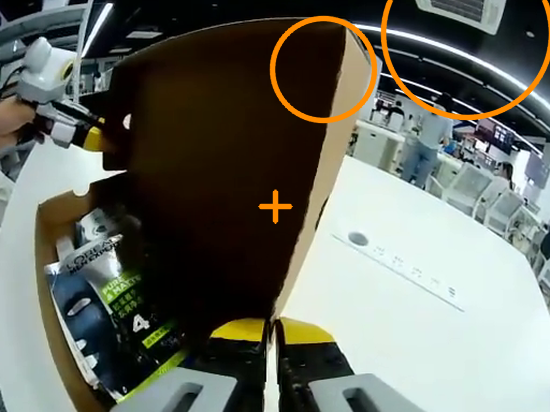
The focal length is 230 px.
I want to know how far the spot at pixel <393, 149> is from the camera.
around 2761 mm
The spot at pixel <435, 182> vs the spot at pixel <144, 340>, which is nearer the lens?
the spot at pixel <144, 340>
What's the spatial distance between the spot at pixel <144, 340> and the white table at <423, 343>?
around 310 mm
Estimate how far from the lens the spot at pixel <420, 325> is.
around 233 mm
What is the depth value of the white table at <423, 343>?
around 207 mm
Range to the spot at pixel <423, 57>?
around 3352 mm
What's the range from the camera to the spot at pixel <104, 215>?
around 227 mm
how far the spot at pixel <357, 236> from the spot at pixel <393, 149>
around 2908 mm
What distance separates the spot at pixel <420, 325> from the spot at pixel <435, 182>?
around 2063 mm
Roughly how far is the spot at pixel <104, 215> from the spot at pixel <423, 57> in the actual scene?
around 5703 mm
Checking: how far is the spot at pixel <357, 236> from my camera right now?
around 404 mm
